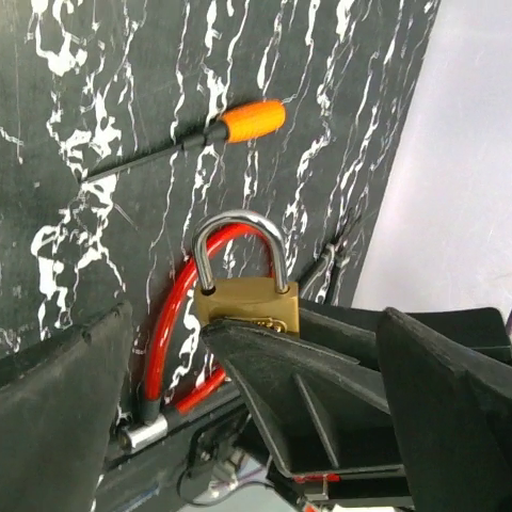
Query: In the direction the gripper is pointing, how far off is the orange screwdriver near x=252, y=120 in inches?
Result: 9.6
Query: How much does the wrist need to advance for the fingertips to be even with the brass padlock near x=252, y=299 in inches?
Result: 0.4
